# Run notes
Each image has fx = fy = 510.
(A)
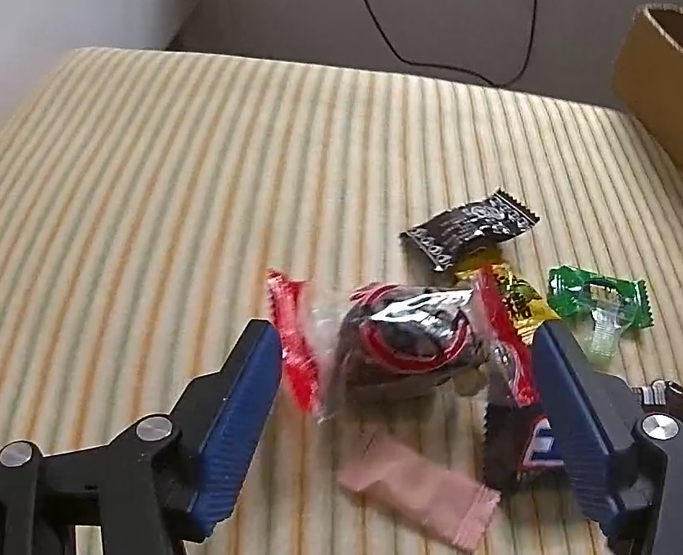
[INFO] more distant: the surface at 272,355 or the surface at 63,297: surface at 63,297
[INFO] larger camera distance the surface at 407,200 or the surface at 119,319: surface at 407,200
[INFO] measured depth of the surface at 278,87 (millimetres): 243
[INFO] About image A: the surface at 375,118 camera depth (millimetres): 238
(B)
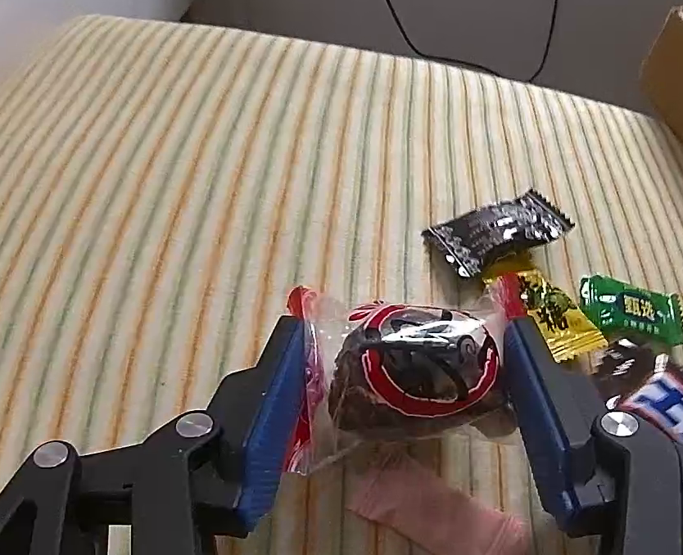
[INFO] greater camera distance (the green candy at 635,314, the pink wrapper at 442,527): green candy
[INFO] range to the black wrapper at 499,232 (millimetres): 171
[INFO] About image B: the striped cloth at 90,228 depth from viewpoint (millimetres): 162
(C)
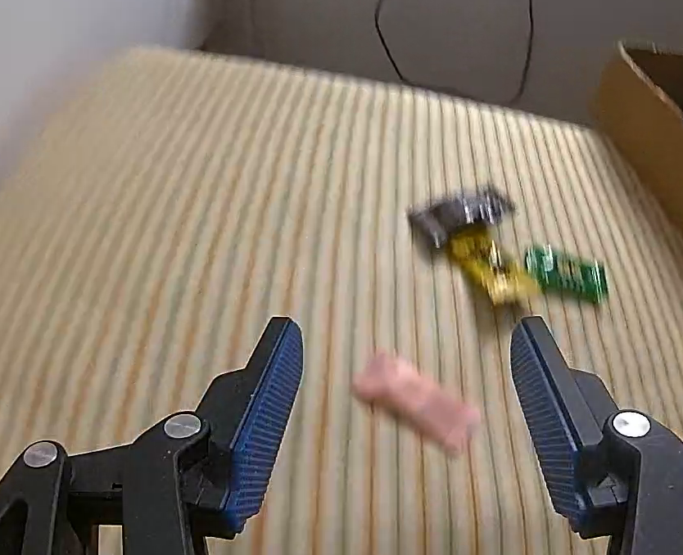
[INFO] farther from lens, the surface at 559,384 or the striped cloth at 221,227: striped cloth at 221,227
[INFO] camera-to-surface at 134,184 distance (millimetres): 234
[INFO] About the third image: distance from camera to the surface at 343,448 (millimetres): 175
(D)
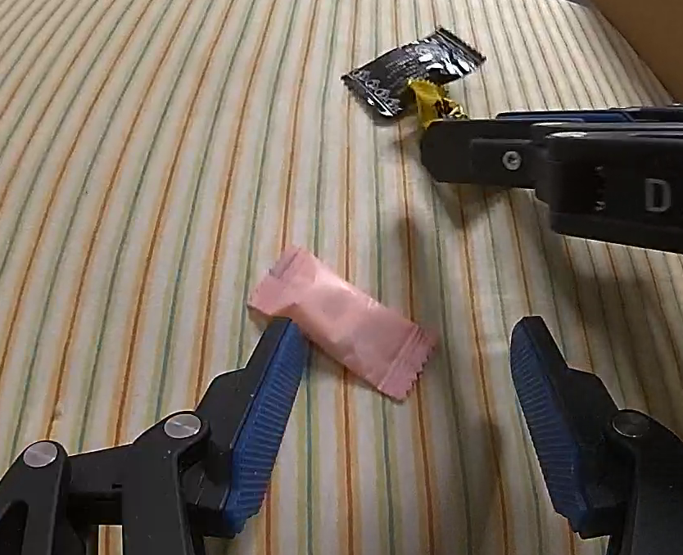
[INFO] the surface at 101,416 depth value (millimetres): 110
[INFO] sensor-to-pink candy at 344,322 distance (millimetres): 129
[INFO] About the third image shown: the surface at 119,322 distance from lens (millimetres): 191
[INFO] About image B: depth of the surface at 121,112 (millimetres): 194
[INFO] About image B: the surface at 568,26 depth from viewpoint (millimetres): 488
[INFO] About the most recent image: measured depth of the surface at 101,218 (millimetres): 134
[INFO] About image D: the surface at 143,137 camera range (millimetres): 150
